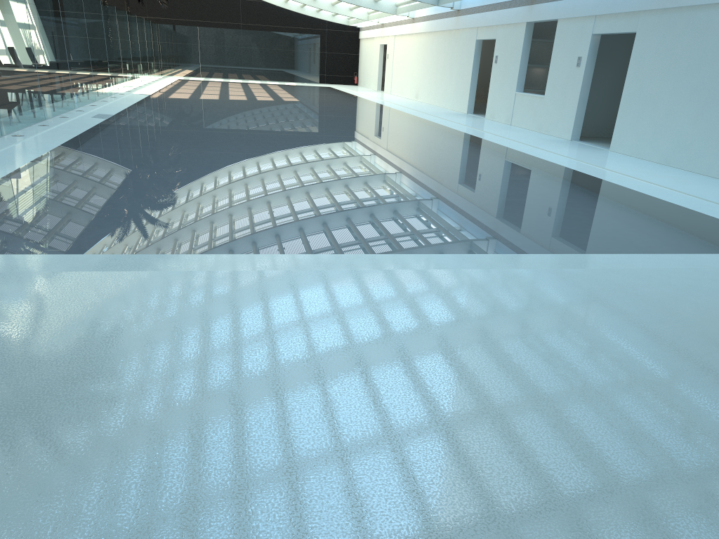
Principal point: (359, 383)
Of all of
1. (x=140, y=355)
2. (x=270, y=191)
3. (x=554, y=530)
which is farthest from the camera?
(x=270, y=191)

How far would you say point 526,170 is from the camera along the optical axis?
410 inches

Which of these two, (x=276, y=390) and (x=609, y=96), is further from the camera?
(x=609, y=96)

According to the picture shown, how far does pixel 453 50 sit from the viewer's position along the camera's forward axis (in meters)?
22.4

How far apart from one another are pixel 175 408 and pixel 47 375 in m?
0.75

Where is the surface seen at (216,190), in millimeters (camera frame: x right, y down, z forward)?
(-1745, -2356, 7477)

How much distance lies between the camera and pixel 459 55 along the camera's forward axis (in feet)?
71.4

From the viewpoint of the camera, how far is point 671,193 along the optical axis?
353 inches

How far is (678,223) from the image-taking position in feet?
23.7

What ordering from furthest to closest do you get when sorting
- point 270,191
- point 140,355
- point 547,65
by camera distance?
point 547,65 → point 270,191 → point 140,355

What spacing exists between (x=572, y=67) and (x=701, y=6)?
427cm

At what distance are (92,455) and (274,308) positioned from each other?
1793 mm

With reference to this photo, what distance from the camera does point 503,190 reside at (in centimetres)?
855

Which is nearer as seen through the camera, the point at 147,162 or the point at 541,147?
the point at 147,162

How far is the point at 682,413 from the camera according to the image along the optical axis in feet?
9.94

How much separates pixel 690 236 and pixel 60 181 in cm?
735

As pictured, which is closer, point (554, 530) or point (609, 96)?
point (554, 530)

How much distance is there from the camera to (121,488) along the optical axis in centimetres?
228

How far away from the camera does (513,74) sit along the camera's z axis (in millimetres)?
17708

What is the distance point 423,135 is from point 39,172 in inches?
369

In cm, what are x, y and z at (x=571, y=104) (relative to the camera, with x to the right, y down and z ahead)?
(512, -674, 1476)

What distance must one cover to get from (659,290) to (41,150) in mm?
9080

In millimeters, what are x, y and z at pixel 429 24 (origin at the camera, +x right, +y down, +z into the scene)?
(2827, -14510, 24768)
